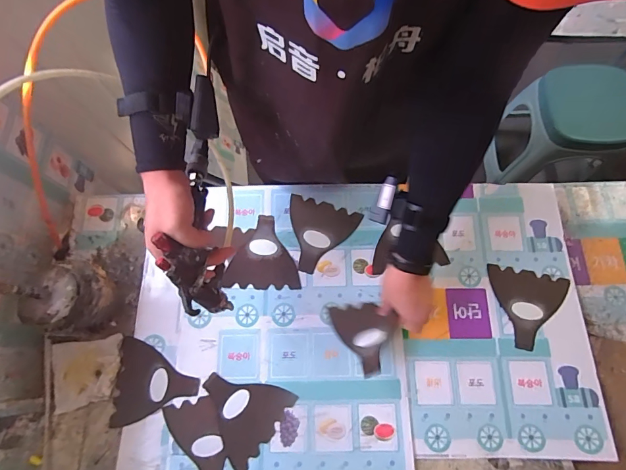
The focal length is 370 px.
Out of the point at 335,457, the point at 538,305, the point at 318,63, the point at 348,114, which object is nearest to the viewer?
the point at 318,63

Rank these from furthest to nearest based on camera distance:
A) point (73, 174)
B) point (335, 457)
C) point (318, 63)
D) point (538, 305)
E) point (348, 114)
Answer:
point (73, 174) > point (538, 305) > point (335, 457) > point (348, 114) > point (318, 63)

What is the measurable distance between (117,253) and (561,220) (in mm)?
807

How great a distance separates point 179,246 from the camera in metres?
0.432

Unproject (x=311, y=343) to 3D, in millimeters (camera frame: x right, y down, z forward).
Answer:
(-2, 181, 618)

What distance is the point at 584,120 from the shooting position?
3.520 ft

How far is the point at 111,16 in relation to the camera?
39.8 cm

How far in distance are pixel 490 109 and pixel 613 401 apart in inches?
20.61

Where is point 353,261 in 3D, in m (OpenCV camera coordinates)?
(0.072, 0.047, 0.659)

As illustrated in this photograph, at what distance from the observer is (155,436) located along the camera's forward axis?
59.0 centimetres

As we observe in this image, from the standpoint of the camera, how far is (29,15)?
1.930 feet

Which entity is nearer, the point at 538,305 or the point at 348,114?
the point at 348,114

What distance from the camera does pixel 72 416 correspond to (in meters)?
0.599

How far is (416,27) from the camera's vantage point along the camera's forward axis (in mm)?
344

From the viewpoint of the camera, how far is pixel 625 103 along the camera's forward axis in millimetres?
1041

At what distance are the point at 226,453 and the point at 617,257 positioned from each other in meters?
0.743

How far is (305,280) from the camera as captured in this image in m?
0.651

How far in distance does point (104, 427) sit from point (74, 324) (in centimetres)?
18.0

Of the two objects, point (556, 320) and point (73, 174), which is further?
point (73, 174)

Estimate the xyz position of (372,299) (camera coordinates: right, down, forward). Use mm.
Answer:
(103, 112, 641)

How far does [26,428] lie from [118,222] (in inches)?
13.62

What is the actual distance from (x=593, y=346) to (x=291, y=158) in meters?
0.580

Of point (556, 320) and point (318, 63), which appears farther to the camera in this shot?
point (556, 320)
